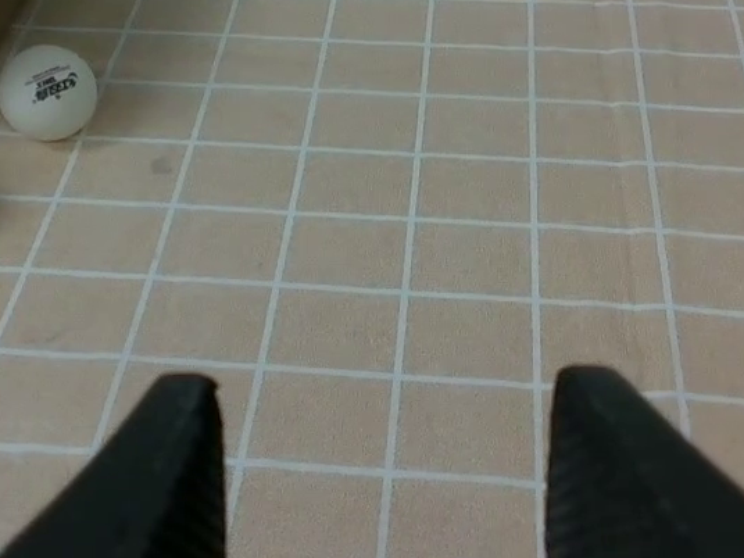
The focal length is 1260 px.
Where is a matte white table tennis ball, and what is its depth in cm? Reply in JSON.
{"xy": [49, 79], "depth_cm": 51.1}
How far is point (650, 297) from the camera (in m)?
0.46
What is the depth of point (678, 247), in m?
0.48
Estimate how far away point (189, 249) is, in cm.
48.3
